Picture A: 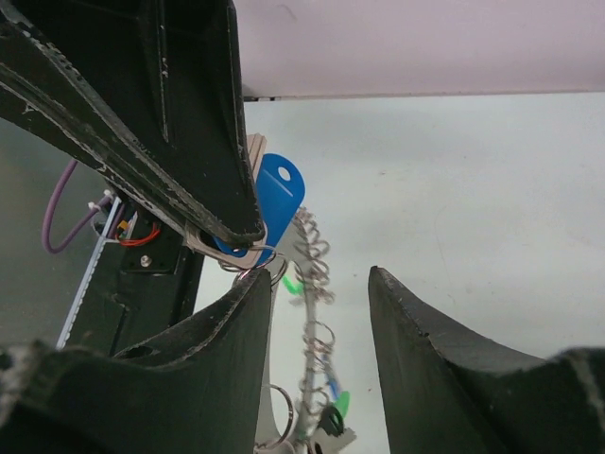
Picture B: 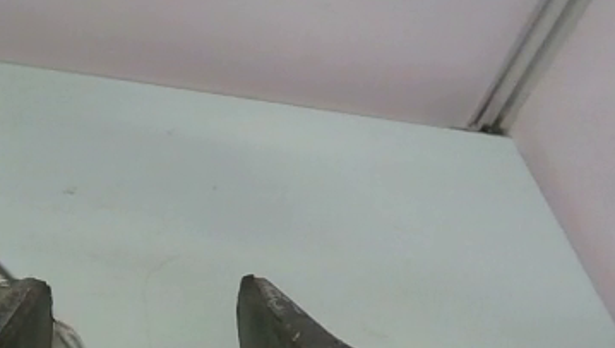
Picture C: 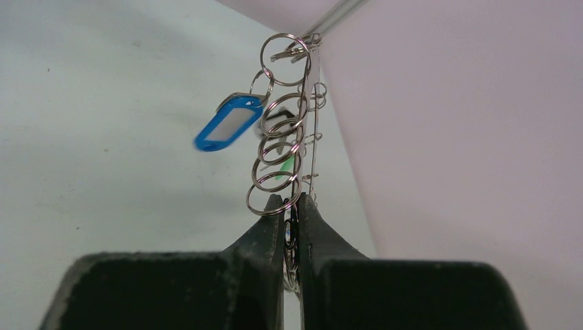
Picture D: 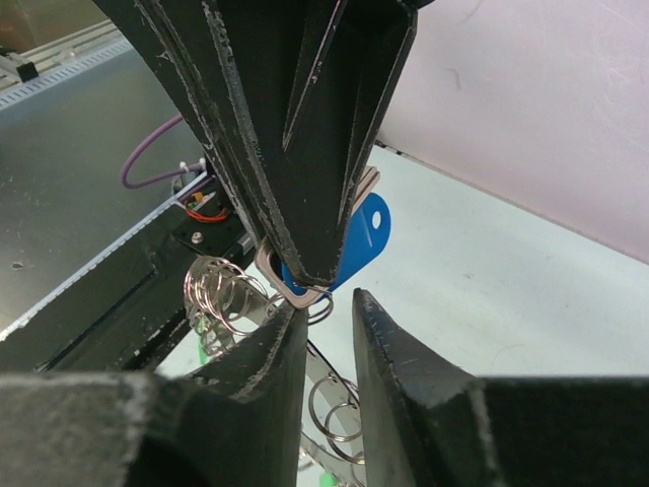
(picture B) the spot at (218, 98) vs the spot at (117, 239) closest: The spot at (117, 239).
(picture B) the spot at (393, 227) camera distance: 682 mm.
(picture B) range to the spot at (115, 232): 566 mm.
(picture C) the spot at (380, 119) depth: 668 mm.
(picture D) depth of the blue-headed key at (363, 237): 136 mm.
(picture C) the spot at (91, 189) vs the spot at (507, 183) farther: The spot at (507, 183).
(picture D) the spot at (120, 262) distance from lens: 512 mm.
